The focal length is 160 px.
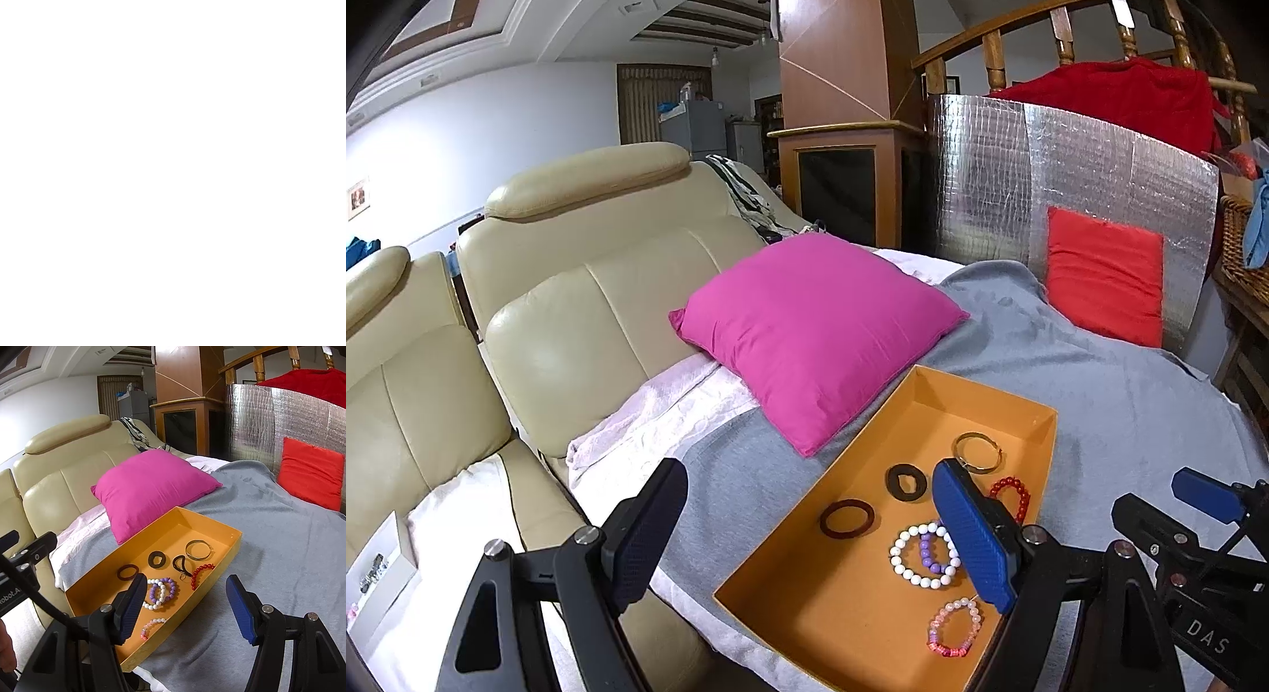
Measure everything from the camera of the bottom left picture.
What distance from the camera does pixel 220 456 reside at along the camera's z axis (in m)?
1.08

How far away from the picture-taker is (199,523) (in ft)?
1.39

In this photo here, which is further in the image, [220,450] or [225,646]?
[220,450]

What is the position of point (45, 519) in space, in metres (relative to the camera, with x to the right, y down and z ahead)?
(-0.534, -0.012, 0.531)

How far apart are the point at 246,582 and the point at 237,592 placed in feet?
0.83

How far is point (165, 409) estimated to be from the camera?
0.95 m

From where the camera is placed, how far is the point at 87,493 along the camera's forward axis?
632 mm

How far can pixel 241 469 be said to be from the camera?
671mm

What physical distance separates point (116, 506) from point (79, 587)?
9.97 inches

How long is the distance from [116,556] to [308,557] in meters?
0.49

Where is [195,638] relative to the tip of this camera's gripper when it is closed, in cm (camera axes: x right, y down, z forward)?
(2.4, 15.4, 9.6)

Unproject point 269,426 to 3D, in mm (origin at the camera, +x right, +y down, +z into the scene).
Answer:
(576, -591, 767)

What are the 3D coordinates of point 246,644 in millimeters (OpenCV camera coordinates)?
(121, 209, 193)

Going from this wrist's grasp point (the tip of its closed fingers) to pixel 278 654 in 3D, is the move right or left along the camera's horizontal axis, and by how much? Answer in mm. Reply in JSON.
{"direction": "right", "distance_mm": 33}

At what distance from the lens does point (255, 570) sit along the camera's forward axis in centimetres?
32.1

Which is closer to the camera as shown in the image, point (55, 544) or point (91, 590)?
point (55, 544)

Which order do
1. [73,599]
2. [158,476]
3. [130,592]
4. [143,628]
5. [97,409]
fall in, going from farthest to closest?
[97,409], [158,476], [73,599], [143,628], [130,592]

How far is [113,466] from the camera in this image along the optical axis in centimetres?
72.1

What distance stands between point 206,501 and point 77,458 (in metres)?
0.64

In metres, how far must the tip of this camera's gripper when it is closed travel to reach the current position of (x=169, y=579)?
0.21

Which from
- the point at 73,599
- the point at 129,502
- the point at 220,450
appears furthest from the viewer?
the point at 220,450

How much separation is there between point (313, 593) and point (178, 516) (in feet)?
1.33

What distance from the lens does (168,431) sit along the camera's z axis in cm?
105.4

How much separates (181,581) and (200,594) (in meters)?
0.07

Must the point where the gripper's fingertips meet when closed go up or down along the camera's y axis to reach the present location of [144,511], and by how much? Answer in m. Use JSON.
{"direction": "up", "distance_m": 0.068}

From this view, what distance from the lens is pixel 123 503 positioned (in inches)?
18.02

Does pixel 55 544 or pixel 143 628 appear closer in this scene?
pixel 55 544
